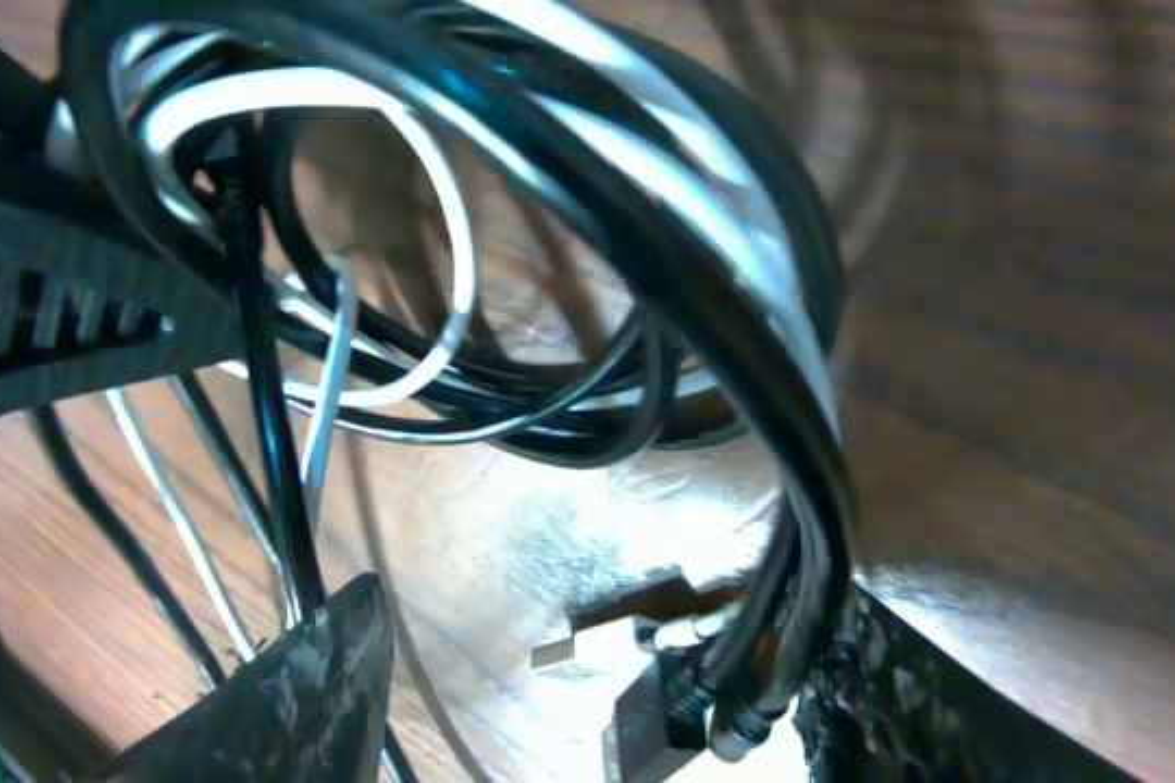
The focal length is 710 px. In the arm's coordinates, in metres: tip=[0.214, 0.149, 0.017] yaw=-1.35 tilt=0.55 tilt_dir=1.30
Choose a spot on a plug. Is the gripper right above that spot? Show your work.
Plug: at (610, 638)
Spot straight below the gripper: (654, 565)
Gap right in the image ≈ -0.008 m
Gap up in the image ≈ -0.017 m
Image right, in the arm's axes = (cos(yaw), sin(yaw)) = (cos(-1.35), sin(-1.35)) = (0.219, -0.976)
Image up, in the arm's axes = (-sin(yaw), cos(yaw)) = (0.976, 0.219)
Move = gap right × image right + gap up × image up = -0.008 × (0.219, -0.976) + (-0.017) × (0.976, 0.219) = (-0.018, 0.004) m
New position = tip + move = (0.214, 0.149) + (-0.018, 0.004) = (0.196, 0.153) m
Distance to move = √((-0.018)² + 0.004²) = 0.018 m
Lined up (within 0.02 m)? 0.018 < 0.02, so yes
